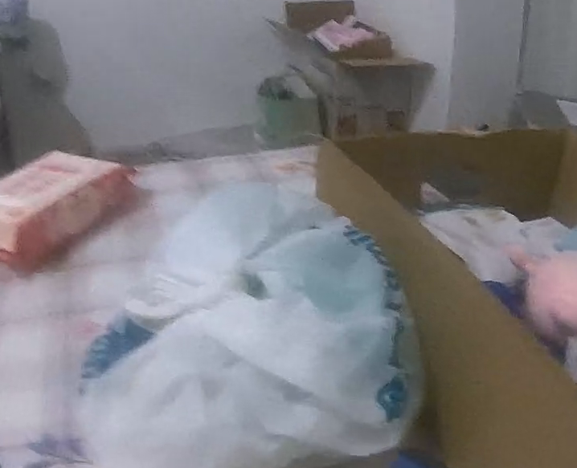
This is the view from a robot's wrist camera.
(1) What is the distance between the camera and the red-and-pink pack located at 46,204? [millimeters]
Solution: ~527mm.
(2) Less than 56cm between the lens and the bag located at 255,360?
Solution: Yes.
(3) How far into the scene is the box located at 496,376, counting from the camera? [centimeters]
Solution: ~28.8cm.
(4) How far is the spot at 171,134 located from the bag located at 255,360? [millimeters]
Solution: ~1889mm.
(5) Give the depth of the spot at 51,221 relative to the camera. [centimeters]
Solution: ~53.1cm.
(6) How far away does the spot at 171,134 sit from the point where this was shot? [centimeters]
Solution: ~209.6cm.
